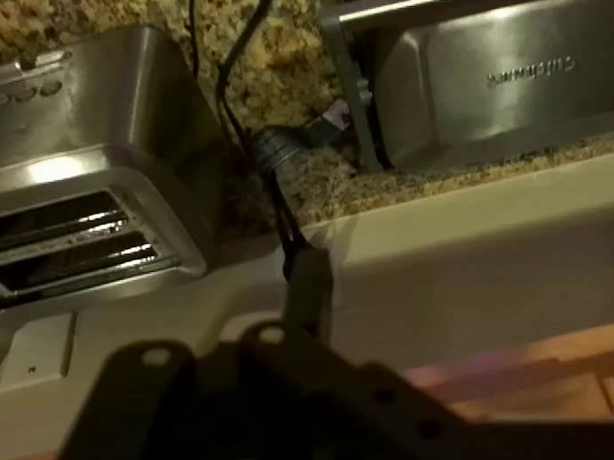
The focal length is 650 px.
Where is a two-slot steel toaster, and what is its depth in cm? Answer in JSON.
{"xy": [38, 124], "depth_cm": 55.1}
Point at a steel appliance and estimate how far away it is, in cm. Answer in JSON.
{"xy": [507, 107], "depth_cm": 59.5}
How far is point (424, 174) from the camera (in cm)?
66.6
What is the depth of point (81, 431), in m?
0.091
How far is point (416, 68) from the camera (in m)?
0.549
